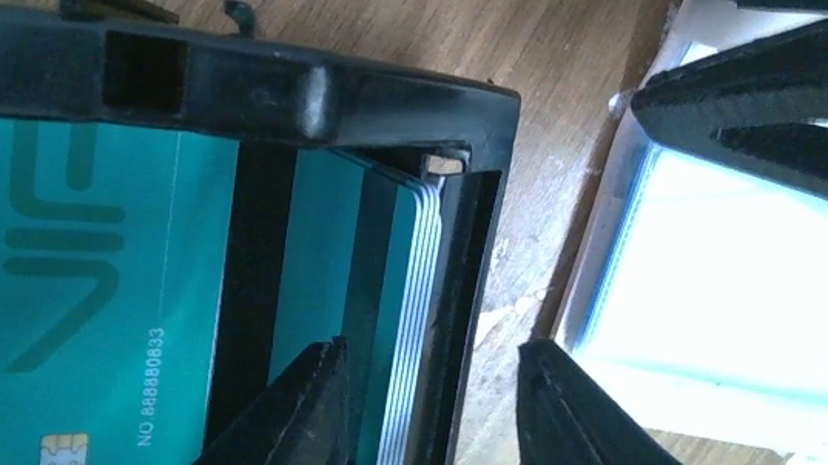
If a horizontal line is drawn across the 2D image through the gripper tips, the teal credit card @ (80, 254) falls above it.
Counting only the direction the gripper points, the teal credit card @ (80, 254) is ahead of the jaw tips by 2.7 cm.
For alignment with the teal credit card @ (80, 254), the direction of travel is left.
